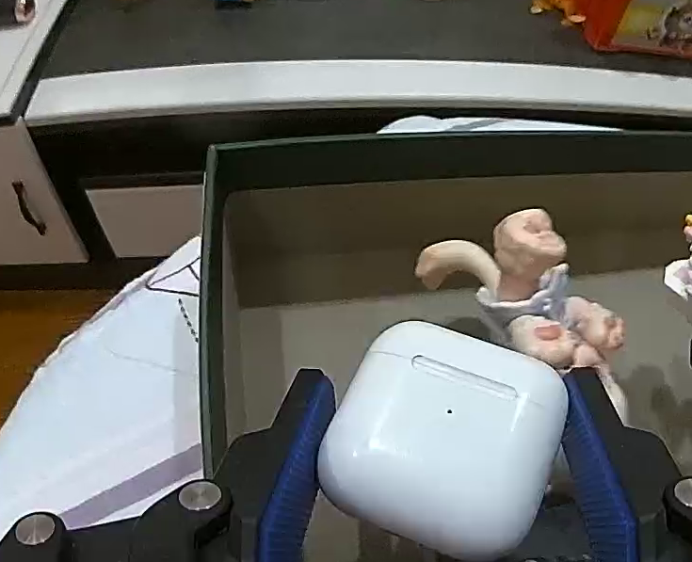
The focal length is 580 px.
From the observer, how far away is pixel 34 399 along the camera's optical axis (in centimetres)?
17.8

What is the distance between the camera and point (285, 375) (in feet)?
0.588

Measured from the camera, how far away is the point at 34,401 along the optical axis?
6.98 inches

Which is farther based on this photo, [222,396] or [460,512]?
[222,396]

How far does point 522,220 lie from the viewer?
13.8 centimetres

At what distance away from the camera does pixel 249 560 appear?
0.074 m

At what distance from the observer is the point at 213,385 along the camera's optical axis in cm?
12.7

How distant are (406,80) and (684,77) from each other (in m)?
0.473

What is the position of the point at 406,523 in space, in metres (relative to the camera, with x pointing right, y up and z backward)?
(0.009, -0.043, -0.095)

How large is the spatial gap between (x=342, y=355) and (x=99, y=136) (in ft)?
2.172

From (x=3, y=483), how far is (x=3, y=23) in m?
0.807

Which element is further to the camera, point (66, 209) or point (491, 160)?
point (66, 209)

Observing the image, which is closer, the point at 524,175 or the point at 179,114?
the point at 524,175

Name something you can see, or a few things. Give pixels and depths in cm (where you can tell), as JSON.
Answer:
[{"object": "red toy crate", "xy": [663, 2], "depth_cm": 70.6}, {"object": "dark-rimmed box", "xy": [216, 275]}, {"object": "low dark-topped cabinet", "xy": [362, 30], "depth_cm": 77.1}, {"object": "pink pig doll", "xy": [536, 294], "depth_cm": 13.8}, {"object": "white striped cloth", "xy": [107, 416], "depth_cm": 17.1}]

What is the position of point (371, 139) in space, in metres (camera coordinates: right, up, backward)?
(0.007, 0.039, -0.159)

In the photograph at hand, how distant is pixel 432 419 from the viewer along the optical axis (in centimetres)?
10.1

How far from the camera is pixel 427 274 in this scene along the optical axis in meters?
0.167

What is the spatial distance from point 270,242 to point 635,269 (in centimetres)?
13.5
